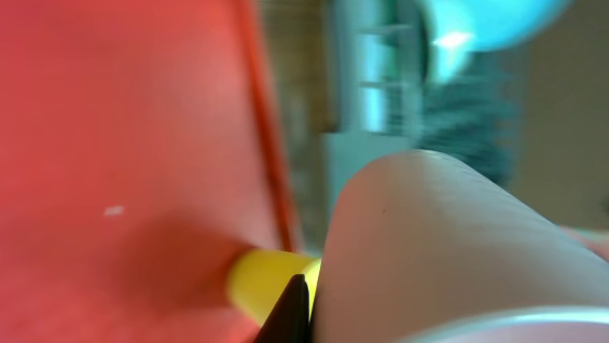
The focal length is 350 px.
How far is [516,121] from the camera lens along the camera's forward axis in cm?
71.7

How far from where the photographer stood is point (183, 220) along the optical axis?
27.3 centimetres

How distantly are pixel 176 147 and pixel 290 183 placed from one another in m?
0.13

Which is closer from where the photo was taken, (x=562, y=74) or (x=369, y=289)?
(x=369, y=289)

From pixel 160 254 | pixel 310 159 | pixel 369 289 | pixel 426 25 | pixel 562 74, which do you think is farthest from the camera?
pixel 562 74

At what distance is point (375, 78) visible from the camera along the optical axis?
1.132ft

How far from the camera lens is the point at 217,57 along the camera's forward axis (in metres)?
0.28

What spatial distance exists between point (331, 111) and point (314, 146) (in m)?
0.05

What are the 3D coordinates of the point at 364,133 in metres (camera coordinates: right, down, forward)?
(0.063, -0.040, 0.360)

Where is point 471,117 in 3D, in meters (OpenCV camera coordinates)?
(0.315, -0.103, 0.644)

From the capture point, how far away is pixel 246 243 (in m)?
0.32

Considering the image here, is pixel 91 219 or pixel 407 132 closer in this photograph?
pixel 91 219

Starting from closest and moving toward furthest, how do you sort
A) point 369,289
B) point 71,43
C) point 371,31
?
point 369,289
point 71,43
point 371,31

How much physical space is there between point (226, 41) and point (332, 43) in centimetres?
14.1

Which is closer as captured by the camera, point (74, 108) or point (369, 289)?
point (369, 289)

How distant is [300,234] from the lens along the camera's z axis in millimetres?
377

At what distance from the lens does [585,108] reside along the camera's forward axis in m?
0.66

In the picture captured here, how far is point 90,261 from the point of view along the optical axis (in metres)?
0.23

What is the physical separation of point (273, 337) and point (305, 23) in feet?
1.11

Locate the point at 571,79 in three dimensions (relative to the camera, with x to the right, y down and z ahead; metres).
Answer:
(0.523, -0.180, 0.654)

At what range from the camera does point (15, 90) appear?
0.19 metres

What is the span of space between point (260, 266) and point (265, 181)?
3.12 inches
